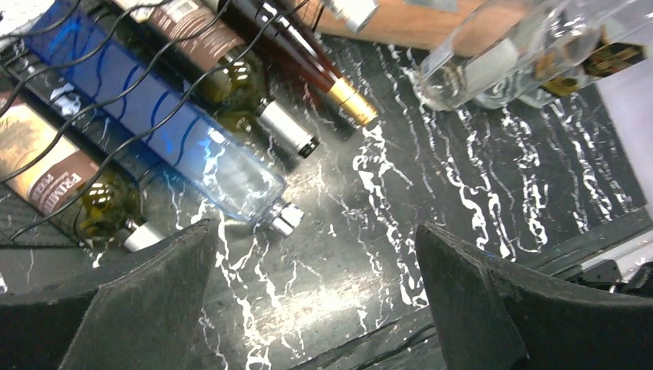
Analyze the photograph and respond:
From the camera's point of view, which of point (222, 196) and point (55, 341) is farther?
point (222, 196)

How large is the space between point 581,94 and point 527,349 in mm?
727

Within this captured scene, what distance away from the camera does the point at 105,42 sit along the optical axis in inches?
11.81

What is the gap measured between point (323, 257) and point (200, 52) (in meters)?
0.264

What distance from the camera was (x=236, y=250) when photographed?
0.380m

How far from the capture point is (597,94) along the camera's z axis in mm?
623

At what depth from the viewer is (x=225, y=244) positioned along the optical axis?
0.378m

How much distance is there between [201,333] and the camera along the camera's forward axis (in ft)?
1.161

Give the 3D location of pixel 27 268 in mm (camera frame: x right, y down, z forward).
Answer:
(-286, 78, 320)

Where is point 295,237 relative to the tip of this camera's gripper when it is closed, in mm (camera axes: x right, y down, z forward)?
(-28, 41, 254)

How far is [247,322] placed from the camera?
36.9cm

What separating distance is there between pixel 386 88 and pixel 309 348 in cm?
36.3

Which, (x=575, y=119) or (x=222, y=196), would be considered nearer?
(x=222, y=196)

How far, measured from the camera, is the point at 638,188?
1.983 ft

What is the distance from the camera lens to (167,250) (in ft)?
0.342

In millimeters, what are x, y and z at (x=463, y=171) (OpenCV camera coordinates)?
(214, -25, 495)

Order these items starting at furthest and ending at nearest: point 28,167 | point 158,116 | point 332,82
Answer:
point 332,82 > point 158,116 > point 28,167

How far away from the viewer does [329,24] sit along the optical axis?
46.3 cm

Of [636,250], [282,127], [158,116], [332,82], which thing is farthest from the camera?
[636,250]

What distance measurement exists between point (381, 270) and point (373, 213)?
0.245ft

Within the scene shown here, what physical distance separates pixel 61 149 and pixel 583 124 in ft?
2.515

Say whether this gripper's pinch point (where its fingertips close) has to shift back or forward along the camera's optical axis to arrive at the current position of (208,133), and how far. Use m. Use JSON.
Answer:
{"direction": "forward", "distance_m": 0.167}

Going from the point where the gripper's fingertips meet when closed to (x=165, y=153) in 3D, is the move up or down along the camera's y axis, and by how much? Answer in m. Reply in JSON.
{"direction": "up", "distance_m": 0.051}

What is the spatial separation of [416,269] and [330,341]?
146mm

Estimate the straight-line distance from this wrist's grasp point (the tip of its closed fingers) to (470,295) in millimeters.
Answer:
71

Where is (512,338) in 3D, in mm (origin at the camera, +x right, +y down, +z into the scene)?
(44, 35, 76)

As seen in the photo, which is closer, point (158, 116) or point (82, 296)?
point (82, 296)
